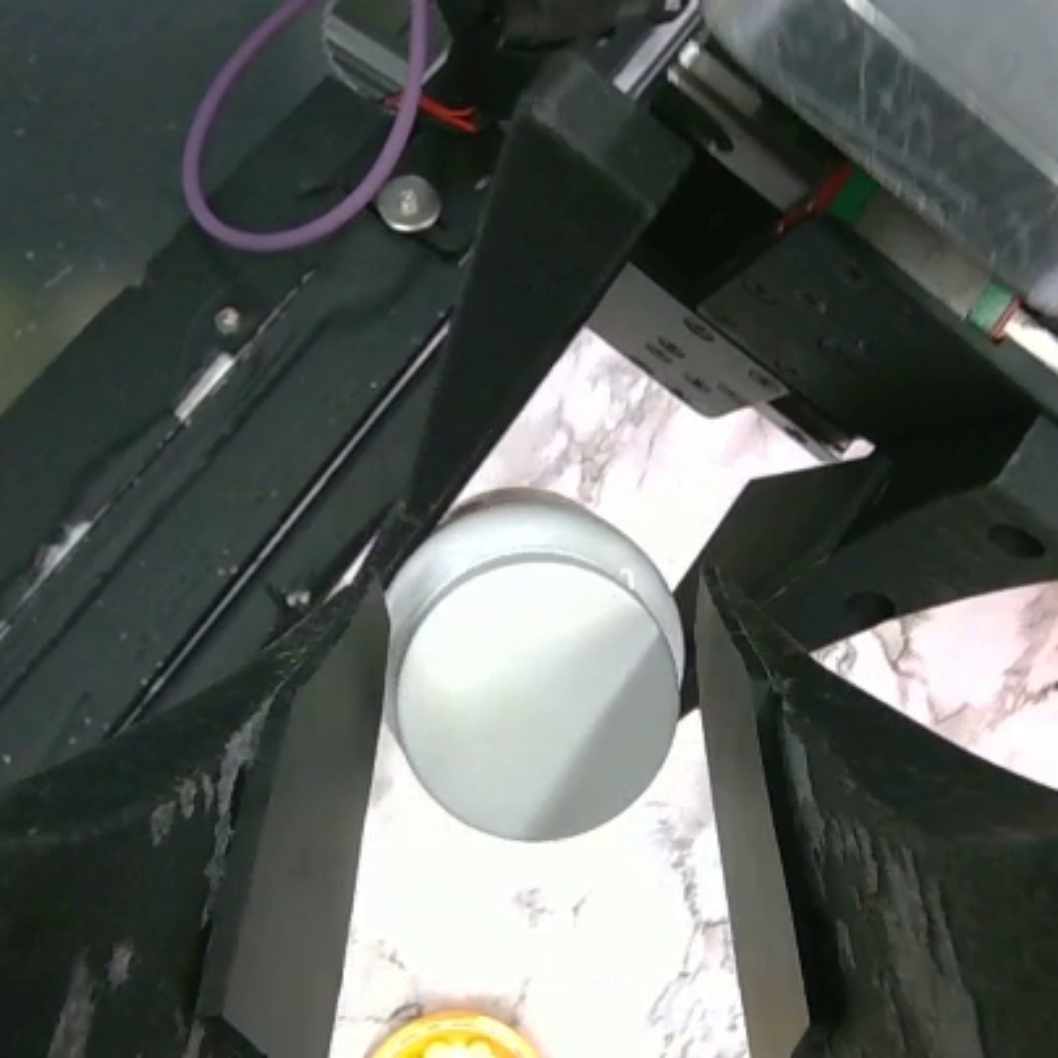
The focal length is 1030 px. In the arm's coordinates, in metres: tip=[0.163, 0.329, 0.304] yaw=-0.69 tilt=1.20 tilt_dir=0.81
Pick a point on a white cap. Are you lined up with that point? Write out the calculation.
White cap: pixel (535, 695)
Going straight down, the gripper lands at: (538, 612)
Error right in the image ≈ -0.001 m
Error up in the image ≈ -0.013 m
Image right, in the arm's axes = (cos(yaw), sin(yaw)) = (cos(-0.69), sin(-0.69)) = (0.771, -0.637)
Image up, in the arm's axes = (-sin(yaw), cos(yaw)) = (0.637, 0.771)
Move = error right * image right + error up * image up = -0.001 * (0.771, -0.637) + (-0.013) * (0.637, 0.771) = (-0.009, -0.009) m
New position = tip + move = (0.163, 0.329) + (-0.009, -0.009) = (0.154, 0.320) m
Length of the move = sqrt((-0.009)^2 + (-0.009)^2) = 0.013 m
Lined up (within 0.02 m)? 0.013 < 0.02, so yes
